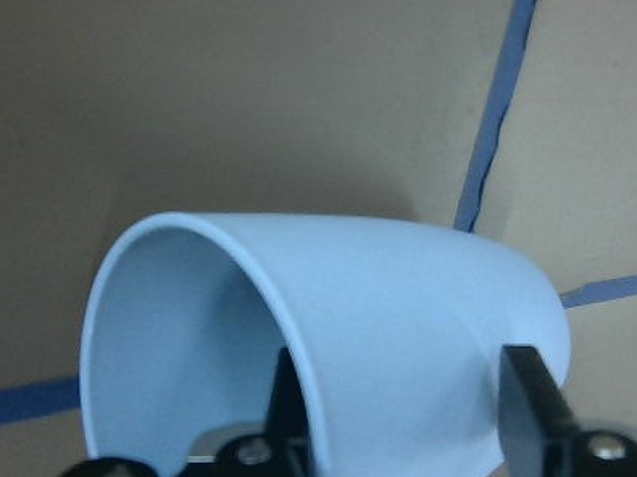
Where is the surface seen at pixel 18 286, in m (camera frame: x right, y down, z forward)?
(-0.067, 0.010, 0.172)

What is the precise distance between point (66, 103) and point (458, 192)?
0.393ft

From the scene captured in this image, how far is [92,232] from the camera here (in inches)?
6.91

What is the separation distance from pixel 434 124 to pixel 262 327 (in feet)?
0.244

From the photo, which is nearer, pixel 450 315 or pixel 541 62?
pixel 450 315

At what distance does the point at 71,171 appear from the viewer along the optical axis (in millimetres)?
166

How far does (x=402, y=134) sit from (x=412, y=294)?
2.79 inches

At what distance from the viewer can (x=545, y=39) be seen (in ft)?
0.719

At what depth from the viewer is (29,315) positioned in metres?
0.177

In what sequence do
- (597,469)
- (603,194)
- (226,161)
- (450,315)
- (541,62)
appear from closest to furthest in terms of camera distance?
1. (597,469)
2. (450,315)
3. (226,161)
4. (541,62)
5. (603,194)

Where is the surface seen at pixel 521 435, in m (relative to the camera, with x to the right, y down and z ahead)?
(0.037, 0.035, 0.135)

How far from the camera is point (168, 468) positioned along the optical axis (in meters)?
0.181

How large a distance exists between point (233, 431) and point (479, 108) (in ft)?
0.419

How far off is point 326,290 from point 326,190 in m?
0.070

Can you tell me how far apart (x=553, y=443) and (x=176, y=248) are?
0.094 meters

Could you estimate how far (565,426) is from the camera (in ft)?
0.394

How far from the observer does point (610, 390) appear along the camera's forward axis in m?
0.335

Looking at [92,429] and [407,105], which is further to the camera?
[407,105]

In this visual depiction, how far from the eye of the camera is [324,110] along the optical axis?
19.2 cm

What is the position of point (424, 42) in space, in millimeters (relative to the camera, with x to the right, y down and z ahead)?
(28, -52, 198)

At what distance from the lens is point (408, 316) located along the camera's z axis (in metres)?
0.145

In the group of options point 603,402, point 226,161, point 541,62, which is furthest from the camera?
point 603,402

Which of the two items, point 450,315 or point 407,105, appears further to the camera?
point 407,105
